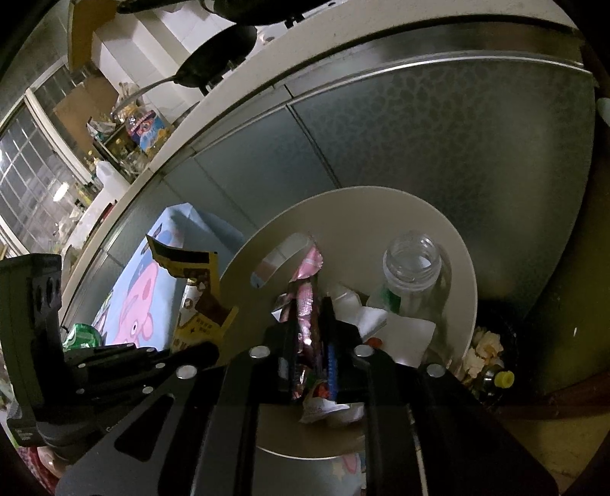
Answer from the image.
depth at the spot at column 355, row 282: 24.3 cm
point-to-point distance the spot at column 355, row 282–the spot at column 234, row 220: 55.3 cm
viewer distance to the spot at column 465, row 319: 9.9 cm
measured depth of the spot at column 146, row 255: 31.5 cm
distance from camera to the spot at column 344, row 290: 24.2 cm
